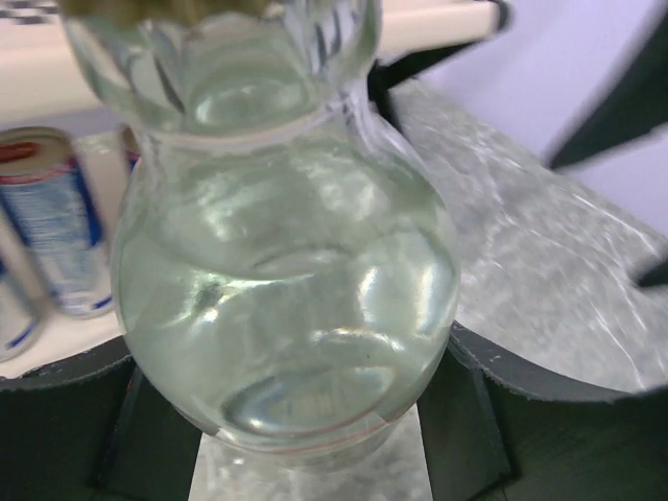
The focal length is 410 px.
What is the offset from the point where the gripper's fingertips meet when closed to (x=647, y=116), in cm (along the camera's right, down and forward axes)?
(15.8, -8.4, 4.6)

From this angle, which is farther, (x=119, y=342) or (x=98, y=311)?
(x=98, y=311)

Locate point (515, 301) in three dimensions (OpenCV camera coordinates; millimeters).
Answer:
(188, 50, 420)

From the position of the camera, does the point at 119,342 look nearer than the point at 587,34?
Yes

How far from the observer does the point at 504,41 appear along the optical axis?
0.652 metres

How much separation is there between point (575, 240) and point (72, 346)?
54.1 centimetres

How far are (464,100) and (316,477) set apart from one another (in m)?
0.690

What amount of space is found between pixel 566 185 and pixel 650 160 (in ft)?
0.342

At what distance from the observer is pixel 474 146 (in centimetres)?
63.4

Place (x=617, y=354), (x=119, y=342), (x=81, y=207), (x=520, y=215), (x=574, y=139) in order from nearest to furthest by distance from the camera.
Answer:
(x=119, y=342) → (x=574, y=139) → (x=81, y=207) → (x=617, y=354) → (x=520, y=215)

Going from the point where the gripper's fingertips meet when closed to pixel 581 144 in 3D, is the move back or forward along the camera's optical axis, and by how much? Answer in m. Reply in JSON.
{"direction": "forward", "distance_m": 0.052}

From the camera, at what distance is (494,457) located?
0.067 meters

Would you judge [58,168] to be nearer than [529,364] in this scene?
No

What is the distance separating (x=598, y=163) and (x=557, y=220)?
6.24 inches

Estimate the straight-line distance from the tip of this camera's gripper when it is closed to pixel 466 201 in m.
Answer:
0.428

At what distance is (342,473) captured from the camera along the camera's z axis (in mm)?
284

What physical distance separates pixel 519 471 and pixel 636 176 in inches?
25.97

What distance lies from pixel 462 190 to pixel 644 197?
0.265m

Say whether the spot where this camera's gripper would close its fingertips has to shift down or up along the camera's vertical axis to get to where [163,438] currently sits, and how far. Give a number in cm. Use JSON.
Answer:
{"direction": "down", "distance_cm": 2.5}

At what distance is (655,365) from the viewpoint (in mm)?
385

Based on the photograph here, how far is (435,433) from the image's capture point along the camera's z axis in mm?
104

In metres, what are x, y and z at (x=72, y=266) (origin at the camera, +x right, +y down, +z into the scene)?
(-0.178, 0.009, 0.278)

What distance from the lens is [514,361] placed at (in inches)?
3.39

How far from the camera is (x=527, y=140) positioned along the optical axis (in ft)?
2.224

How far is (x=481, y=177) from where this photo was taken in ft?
1.883

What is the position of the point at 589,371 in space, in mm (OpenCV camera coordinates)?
(236, 108, 371)

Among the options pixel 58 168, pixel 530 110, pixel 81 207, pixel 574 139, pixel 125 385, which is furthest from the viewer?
pixel 530 110
